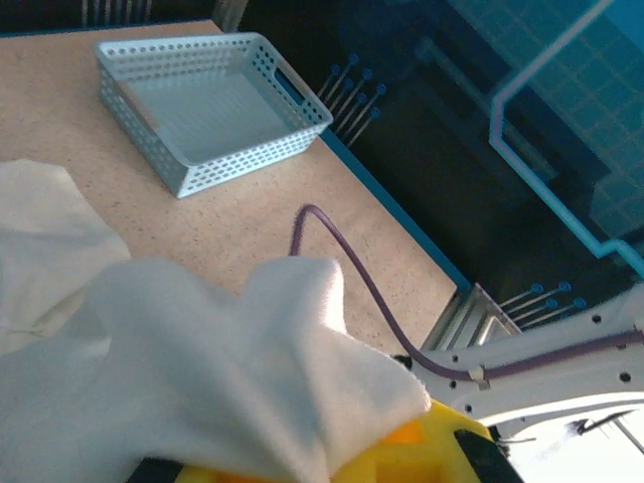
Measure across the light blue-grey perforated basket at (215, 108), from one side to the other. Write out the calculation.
Actual size ~ 22.0 cm
Edge pixels: (189, 36), (242, 173)
Apparent size = sqrt((242 - 189)**2 + (173 - 36)**2) = 147 px
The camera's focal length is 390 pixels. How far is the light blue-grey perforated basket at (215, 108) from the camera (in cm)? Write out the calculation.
Depth = focal length * actual size / apparent size = 390 * 22.0 / 147 = 58.4 cm
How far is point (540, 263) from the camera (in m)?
0.668
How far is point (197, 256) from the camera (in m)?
0.494
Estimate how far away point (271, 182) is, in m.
0.622
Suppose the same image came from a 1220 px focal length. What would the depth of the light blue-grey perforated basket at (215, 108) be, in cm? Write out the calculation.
Depth = focal length * actual size / apparent size = 1220 * 22.0 / 147 = 182.6 cm
